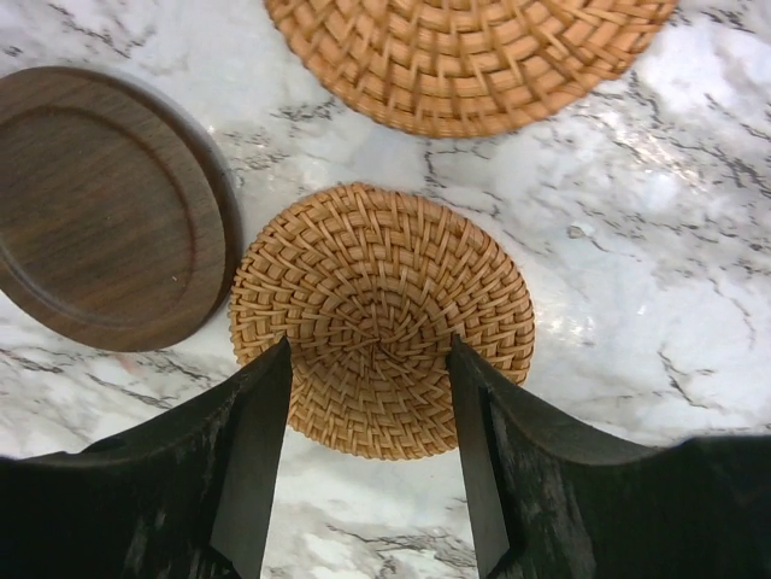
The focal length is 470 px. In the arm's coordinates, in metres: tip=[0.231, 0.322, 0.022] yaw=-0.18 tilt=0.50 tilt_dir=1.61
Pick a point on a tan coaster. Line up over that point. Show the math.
Tan coaster: at (368, 274)
Going straight down, the gripper lands at: (371, 348)
Gap right in the picture ≈ -0.001 m
Gap up in the picture ≈ 0.025 m
Picture right, in the arm's axes = (cos(yaw), sin(yaw)) = (cos(-0.18), sin(-0.18)) = (0.984, -0.179)
Picture up, in the arm's axes = (-sin(yaw), cos(yaw)) = (0.179, 0.984)
Move = gap right · picture right + gap up · picture up = -0.001 · (0.984, -0.179) + 0.025 · (0.179, 0.984) = (0.003, 0.025) m
Target = tip + move = (0.231, 0.322) + (0.003, 0.025) = (0.234, 0.347) m
Distance to move = √(0.003² + 0.025²) = 0.025 m
Lined up to begin with (within 0.02 m)? 0.025 ≥ 0.02, so no
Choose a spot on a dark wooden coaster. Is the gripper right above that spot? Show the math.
Dark wooden coaster: at (118, 223)
Going straight down, the gripper lands at: (371, 348)
Gap right in the picture ≈ -0.077 m
Gap up in the picture ≈ 0.040 m
Picture right, in the arm's axes = (cos(yaw), sin(yaw)) = (cos(-0.18), sin(-0.18)) = (0.984, -0.179)
Picture up, in the arm's axes = (-sin(yaw), cos(yaw)) = (0.179, 0.984)
Move = gap right · picture right + gap up · picture up = -0.077 · (0.984, -0.179) + 0.040 · (0.179, 0.984) = (-0.069, 0.053) m
Target = tip + move = (0.231, 0.322) + (-0.069, 0.053) = (0.162, 0.375) m
Distance to move = √((-0.069)² + 0.053²) = 0.087 m
Lined up (within 0.02 m)? 0.087 ≥ 0.02, so no
